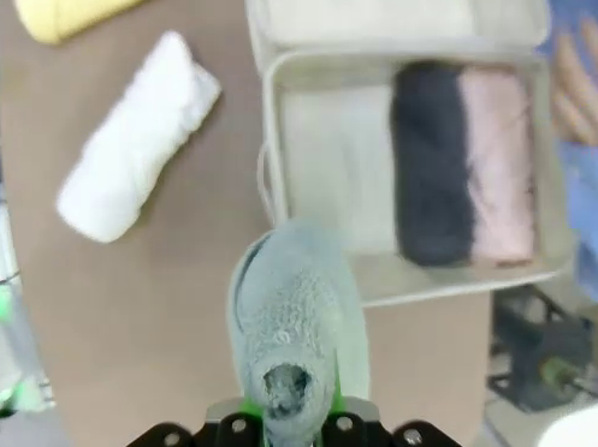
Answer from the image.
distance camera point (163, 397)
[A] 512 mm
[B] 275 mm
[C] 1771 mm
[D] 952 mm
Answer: A
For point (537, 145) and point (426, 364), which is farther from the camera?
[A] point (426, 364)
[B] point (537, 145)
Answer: A
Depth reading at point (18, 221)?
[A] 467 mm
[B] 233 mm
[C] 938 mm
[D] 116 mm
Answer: A
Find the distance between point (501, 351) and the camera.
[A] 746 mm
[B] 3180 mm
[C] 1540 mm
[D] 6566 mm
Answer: C
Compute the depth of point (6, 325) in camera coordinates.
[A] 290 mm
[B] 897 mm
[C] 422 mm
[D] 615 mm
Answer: D
